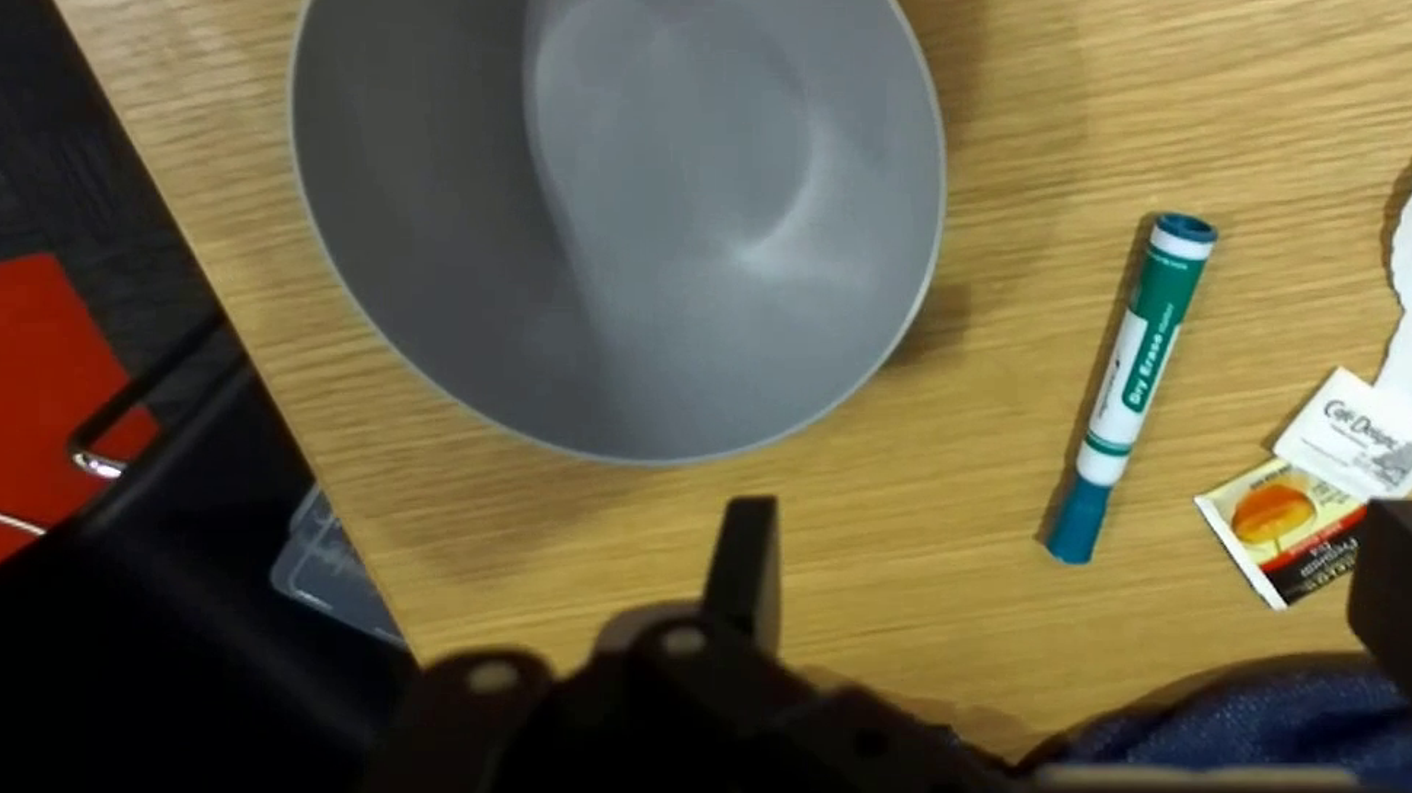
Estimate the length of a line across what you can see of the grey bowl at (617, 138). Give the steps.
Real size ≈ 16.3 cm
Edge pixels: (299, 176), (944, 176)
Size in pixels = 944 - 299 = 645 px
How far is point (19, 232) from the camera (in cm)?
100.4
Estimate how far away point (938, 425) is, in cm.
38.8
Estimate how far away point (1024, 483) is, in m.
0.40
